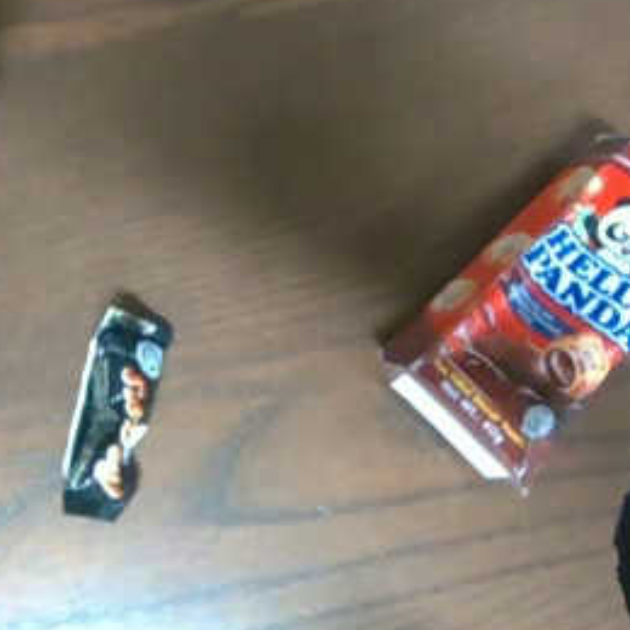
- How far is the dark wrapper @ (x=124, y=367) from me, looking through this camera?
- Close to 0.316 m.
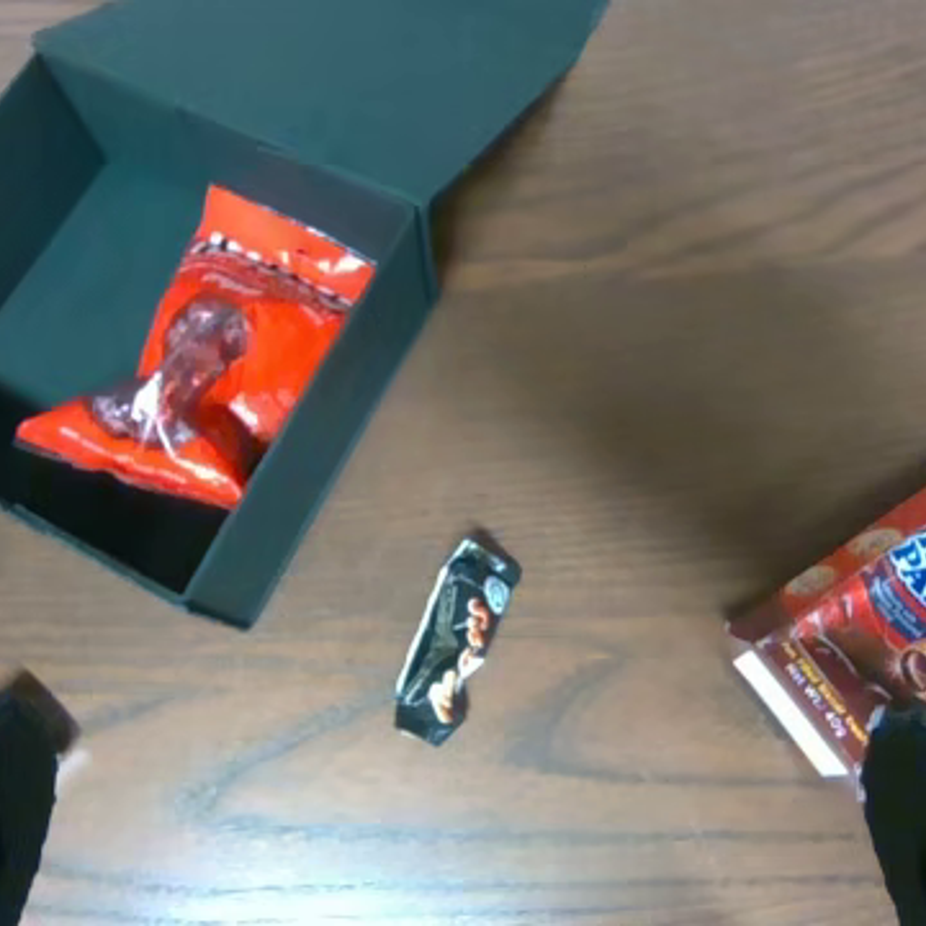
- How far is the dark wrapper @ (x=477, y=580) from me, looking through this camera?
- Close to 0.348 m.
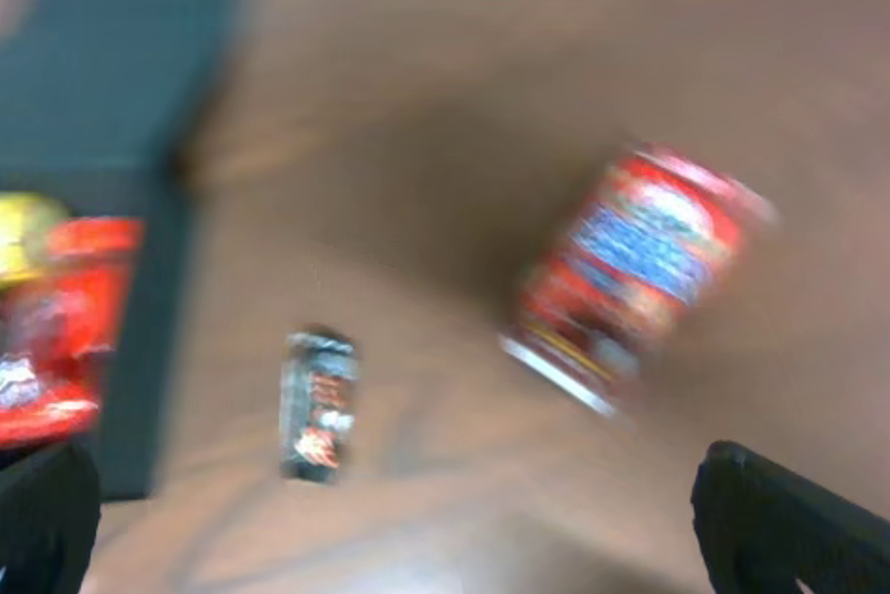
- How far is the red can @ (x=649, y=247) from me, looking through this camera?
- Close to 0.321 m.
